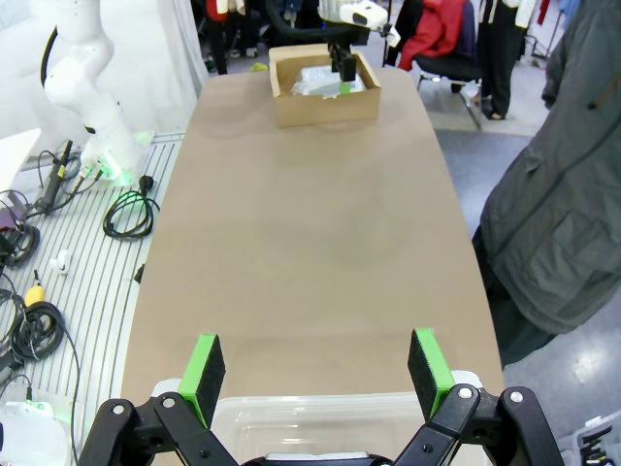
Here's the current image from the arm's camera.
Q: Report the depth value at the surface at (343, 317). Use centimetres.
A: ~53.5 cm
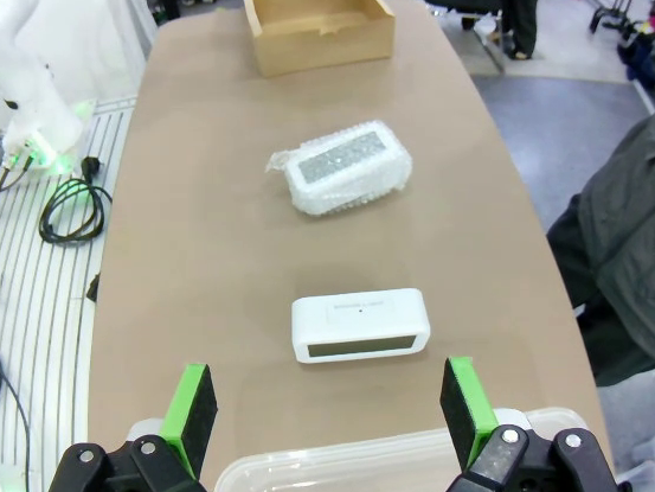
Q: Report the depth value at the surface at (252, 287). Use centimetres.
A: ~50.7 cm
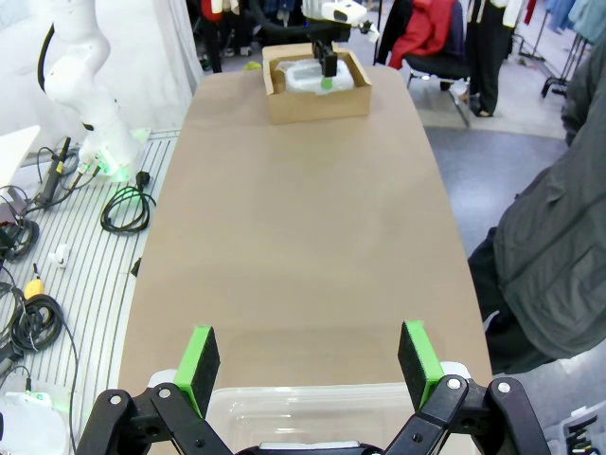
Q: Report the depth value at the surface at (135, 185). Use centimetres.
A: ~89.0 cm
